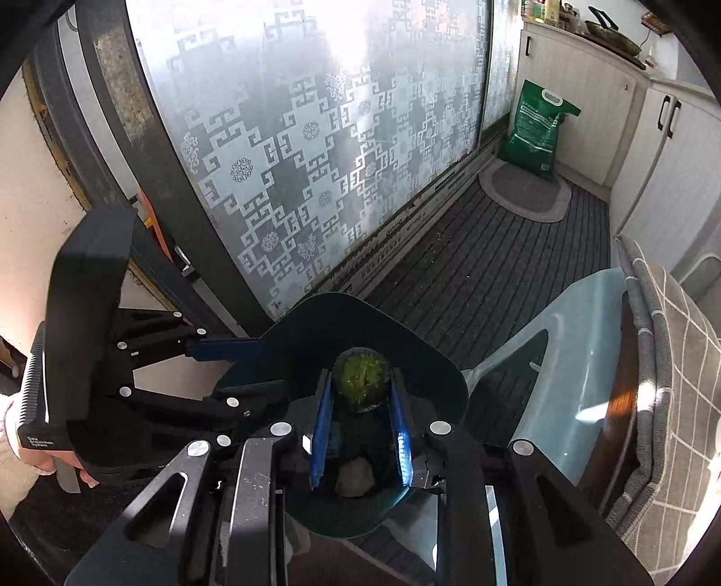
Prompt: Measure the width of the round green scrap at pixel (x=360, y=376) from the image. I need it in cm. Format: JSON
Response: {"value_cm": 2.3}

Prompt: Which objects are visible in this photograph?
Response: A black gripper holding a round green item, a dark green bin, a light blue plastic chair with a checked cloth beside it, a green bag, a floor mat, cabinets and a pan are visible.

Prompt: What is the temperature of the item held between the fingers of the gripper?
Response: The temperature of the held item cannot be determined from the photograph.

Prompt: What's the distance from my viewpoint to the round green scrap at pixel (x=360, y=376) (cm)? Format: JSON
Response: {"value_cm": 10.9}

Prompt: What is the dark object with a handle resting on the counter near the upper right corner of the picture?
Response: A frying pan.

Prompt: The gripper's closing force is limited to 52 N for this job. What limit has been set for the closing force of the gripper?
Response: 52 N.

